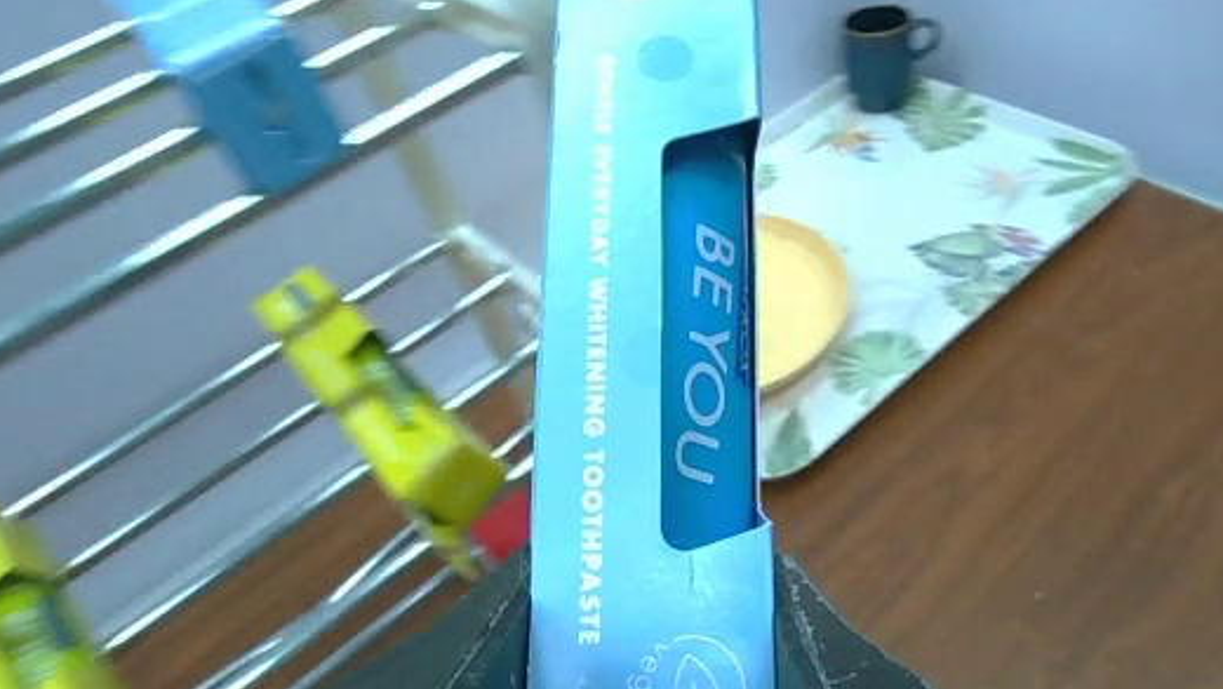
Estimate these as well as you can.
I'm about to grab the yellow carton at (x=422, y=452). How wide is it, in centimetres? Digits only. 4
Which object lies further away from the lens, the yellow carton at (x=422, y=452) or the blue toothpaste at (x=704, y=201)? yellow carton
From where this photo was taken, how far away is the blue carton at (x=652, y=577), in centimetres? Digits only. 12
